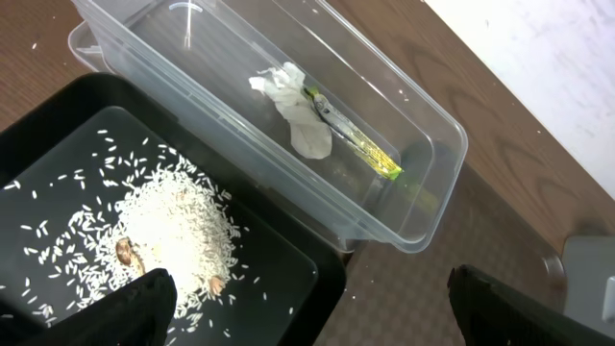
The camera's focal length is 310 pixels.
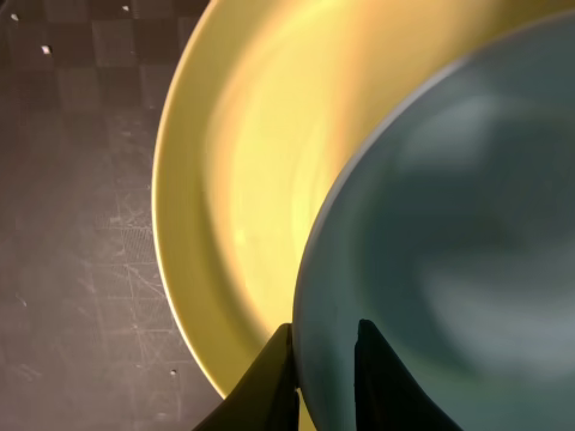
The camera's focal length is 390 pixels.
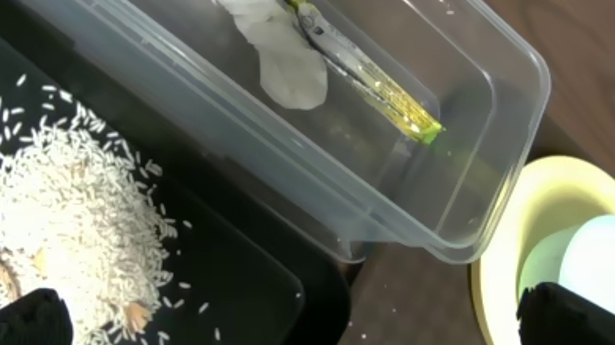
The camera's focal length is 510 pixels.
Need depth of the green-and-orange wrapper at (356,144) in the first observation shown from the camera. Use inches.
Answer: 12.4 in
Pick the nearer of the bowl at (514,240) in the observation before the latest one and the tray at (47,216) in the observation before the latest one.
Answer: the bowl
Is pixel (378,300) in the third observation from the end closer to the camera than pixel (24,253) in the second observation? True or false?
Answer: false
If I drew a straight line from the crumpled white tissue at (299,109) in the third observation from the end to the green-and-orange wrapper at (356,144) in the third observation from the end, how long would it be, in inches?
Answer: 2.6 in
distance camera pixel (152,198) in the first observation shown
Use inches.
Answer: 10.5 in
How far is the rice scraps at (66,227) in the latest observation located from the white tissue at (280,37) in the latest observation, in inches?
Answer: 6.1 in
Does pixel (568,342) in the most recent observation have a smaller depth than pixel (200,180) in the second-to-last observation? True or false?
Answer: true
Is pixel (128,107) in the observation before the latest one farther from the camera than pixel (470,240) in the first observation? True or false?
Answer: false
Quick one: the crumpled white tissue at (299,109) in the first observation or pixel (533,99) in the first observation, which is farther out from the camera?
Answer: pixel (533,99) in the first observation
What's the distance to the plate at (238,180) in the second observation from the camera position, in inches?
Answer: 4.6 in
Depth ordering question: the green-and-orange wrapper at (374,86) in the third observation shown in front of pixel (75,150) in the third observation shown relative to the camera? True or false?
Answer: false
